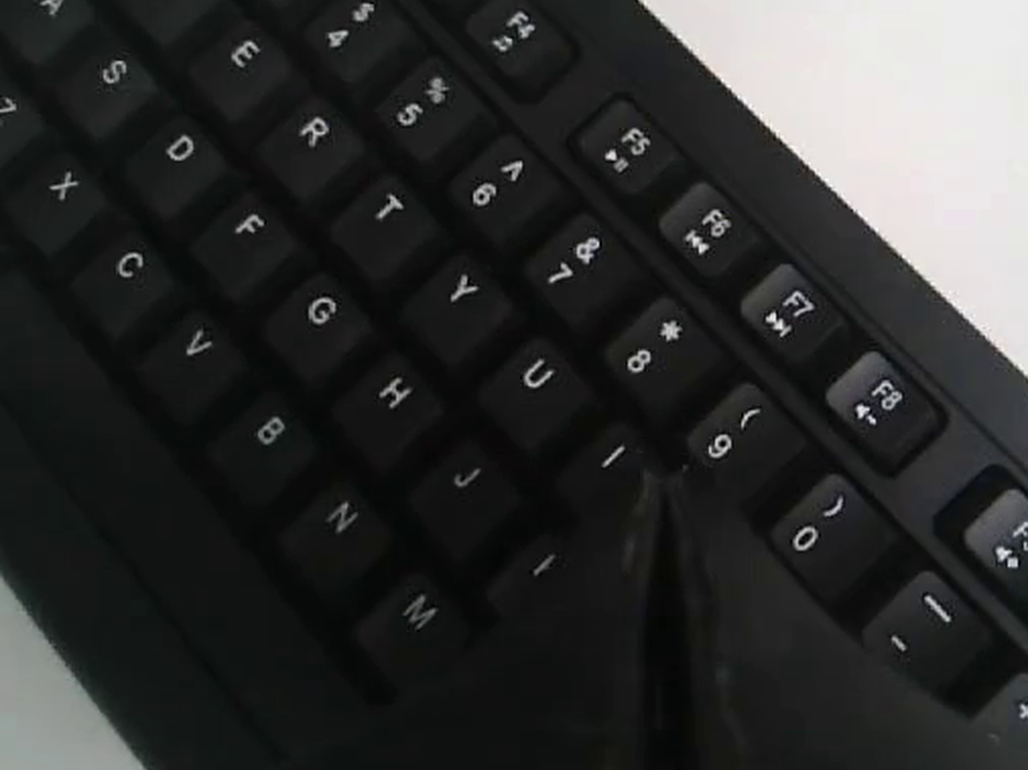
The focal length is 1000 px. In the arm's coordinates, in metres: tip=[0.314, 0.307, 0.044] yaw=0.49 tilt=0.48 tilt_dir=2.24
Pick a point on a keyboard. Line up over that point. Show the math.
Keyboard: pixel (303, 214)
Where the gripper would land: (673, 561)
Error right in the picture ≈ -0.063 m
Error up in the picture ≈ 0.055 m
Picture right, in the arm's axes = (cos(yaw), sin(yaw)) = (cos(0.49), sin(0.49)) = (0.882, 0.471)
Picture up, in the arm's axes = (-sin(yaw), cos(yaw)) = (-0.471, 0.882)
Move = error right × picture right + error up × picture up = -0.063 × (0.882, 0.471) + 0.055 × (-0.471, 0.882) = (-0.081, 0.019) m
Target = tip + move = (0.314, 0.307) + (-0.081, 0.019) = (0.233, 0.326) m
Length of the move = √((-0.081)² + 0.019²) = 0.083 m
Lined up to begin with (within 0.02 m)? 0.083 ≥ 0.02, so no
